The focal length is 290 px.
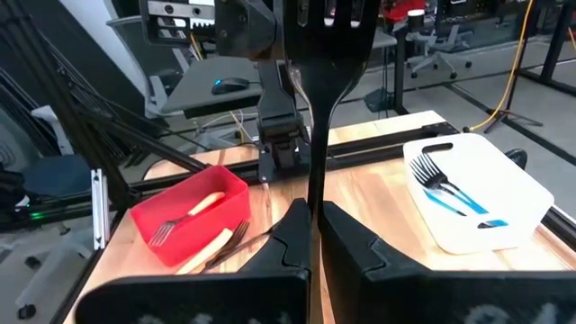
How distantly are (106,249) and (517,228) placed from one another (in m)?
0.664

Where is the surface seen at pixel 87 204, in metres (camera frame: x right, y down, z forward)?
(-0.458, 0.097, 0.642)

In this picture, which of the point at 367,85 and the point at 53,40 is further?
the point at 367,85

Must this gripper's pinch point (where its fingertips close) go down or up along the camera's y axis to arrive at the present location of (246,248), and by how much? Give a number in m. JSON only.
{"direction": "down", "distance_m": 0.128}

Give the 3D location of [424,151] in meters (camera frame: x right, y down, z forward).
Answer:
(0.238, -0.018, 0.529)

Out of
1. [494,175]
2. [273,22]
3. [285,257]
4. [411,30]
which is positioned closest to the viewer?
[285,257]

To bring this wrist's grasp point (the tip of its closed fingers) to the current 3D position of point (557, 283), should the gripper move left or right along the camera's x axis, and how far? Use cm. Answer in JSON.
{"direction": "right", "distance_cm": 2.2}

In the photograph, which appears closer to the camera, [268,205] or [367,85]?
[268,205]

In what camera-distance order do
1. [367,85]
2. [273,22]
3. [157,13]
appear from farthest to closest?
[367,85] > [157,13] > [273,22]

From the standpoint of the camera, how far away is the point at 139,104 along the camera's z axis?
9.822ft

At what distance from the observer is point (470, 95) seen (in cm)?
274.8

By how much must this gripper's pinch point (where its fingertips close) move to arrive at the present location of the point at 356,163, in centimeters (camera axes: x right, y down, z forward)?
(12.7, -1.4, 52.2)

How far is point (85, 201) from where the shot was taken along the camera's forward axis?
66.0 cm

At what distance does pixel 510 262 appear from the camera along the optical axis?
0.391 meters

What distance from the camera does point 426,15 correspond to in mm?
2061

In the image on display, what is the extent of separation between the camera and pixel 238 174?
0.659 metres

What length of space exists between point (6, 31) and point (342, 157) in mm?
610

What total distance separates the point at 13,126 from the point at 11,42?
1.569 meters

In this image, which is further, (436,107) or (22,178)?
(436,107)

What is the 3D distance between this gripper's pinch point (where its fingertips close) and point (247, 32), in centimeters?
17.0

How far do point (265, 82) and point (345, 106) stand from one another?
8.114 feet

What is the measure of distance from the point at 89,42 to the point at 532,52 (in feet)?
15.312

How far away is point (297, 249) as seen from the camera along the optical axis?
0.068 m

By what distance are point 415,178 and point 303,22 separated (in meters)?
0.448

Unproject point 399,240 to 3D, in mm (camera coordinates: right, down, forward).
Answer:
(164, 123, 451)

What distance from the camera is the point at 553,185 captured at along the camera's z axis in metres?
1.639

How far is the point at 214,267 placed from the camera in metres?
0.464
